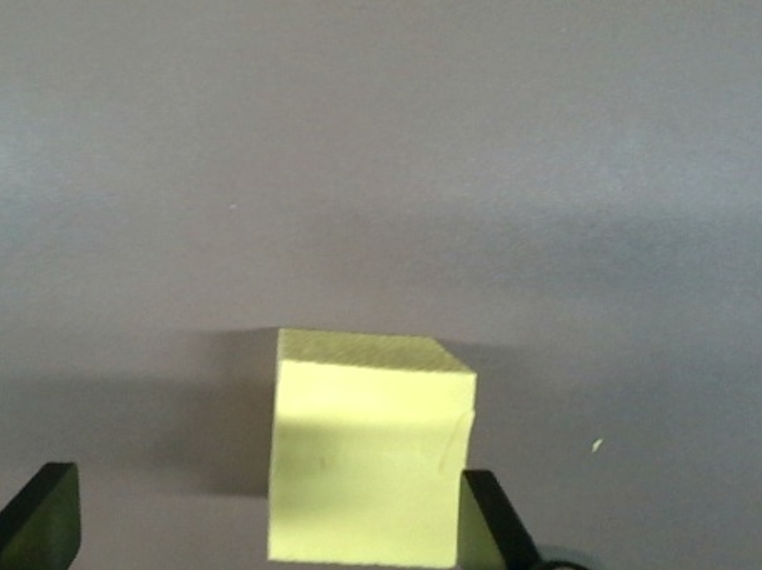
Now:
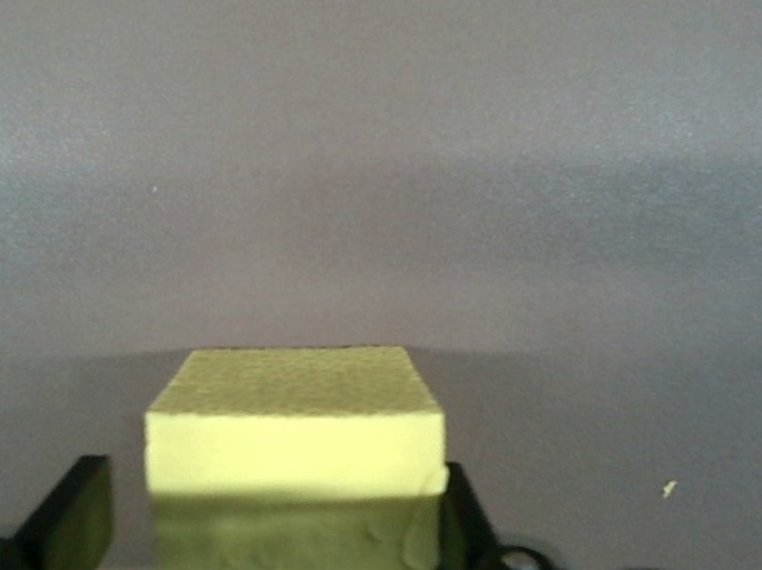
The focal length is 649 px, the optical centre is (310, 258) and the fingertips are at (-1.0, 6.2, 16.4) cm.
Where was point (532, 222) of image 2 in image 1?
[506, 245]
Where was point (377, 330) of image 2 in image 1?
[391, 318]
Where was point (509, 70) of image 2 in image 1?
[494, 135]
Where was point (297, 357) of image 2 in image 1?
[358, 338]
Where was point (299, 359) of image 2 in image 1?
[360, 339]
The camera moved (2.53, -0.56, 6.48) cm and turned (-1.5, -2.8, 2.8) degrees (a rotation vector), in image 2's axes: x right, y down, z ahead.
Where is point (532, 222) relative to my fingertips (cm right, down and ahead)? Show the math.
Same point in image 1: (506, 245)
Lens distortion: small
Corrected for the turn = (506, 245) rotated by (1.5, 2.8, -2.8) degrees = (540, 217)
Shift in x = 540 − 532 = 8 px, too small to triangulate
Depth ≈ 18.4 cm
Right of the camera = (x − centre x) × depth / focal length = (532 − 310) × 18.4 / 649 = 6.3 cm
Down from the camera = (y − centre y) × depth / focal length = (222 − 258) × 18.4 / 649 = -1.0 cm
Offset = (right, down, depth) − fingertips = (6.3, -1.0, 18.4) − (-1.0, 6.2, 16.4) = (7.3, -7.2, 2.0) cm
Between the fingers? no
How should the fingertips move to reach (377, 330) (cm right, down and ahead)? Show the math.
Same point in image 1: (391, 318)
Lens distortion: small
Corrected for the turn = (391, 318) rotated by (1.5, 2.8, -2.8) degrees = (426, 296)
Shift in x = 426 − 377 = 49 px
Pixels from centre = 426 − 310 = 116 px
Depth = (focal length × move right − pixels from centre × move ahead) / shift = (649 × 2.53 − 116 × 6.48) / 49 = (1641.97 − 751.68) / 49 = 890.29 / 49 = 18.2 cm
Right of the camera = (x − centre x) × depth / focal length = (377 − 310) × 18.2 / 649 = 1.9 cm
Down from the camera = (y − centre y) × depth / focal length = (330 − 258) × 18.2 / 649 = 2.0 cm
Offset = (right, down, depth) − fingertips = (1.9, 2.0, 18.2) − (-1.0, 6.2, 16.4) = (2.9, -4.2, 1.8) cm
Between the fingers? no
